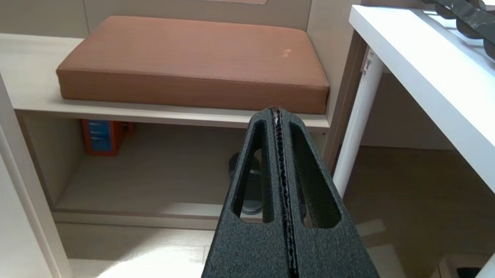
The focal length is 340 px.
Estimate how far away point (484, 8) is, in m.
0.499
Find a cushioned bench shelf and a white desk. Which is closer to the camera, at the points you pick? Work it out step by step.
Cushioned bench shelf: at (192, 58), depth ≈ 90.3 cm
White desk: at (459, 98), depth ≈ 37.1 cm
Depths: 37.1 < 90.3
Answer: white desk
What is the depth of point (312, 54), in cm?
98.4
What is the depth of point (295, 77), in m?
0.864
